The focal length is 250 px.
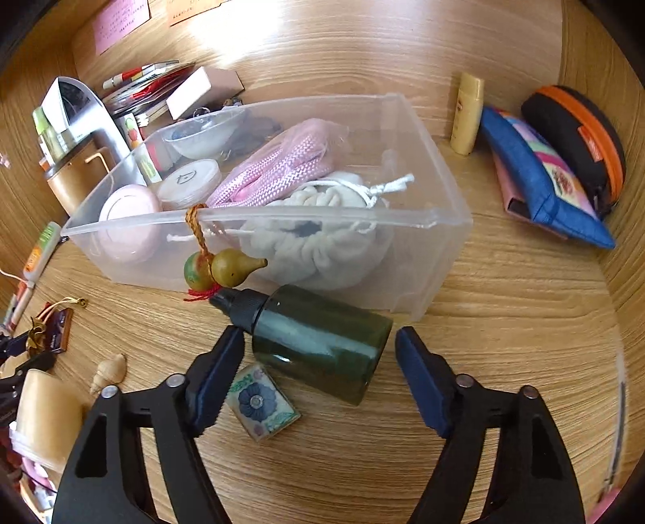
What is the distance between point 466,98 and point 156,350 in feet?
1.194

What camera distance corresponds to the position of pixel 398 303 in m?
0.127

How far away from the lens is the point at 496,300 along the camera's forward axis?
13.3 cm

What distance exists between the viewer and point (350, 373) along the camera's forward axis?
9.2cm

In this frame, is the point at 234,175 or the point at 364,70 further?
the point at 364,70

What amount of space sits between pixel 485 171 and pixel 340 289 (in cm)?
23.7

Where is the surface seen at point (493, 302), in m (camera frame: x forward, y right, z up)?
(0.133, 0.114, -0.022)

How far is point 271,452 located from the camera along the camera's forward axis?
0.319 feet

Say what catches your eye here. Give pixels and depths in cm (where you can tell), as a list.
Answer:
- clear plastic box [440, 258]
- small flowered tile [258, 403]: 10.3 cm
- dark green bottle [319, 343]: 9.7 cm
- white drawstring bag [323, 234]: 8.9 cm

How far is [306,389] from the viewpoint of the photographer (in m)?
0.117

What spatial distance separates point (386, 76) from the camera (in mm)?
227

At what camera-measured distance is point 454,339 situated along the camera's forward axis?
123mm

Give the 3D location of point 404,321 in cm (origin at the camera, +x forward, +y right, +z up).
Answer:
(13.4, 4.9, -3.1)

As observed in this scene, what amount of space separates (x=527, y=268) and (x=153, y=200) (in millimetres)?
295

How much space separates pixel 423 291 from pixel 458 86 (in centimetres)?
28.3

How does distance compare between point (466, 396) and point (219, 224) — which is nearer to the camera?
point (466, 396)

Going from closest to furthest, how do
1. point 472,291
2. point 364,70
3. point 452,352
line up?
point 452,352
point 472,291
point 364,70

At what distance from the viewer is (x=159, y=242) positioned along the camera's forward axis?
0.107 metres
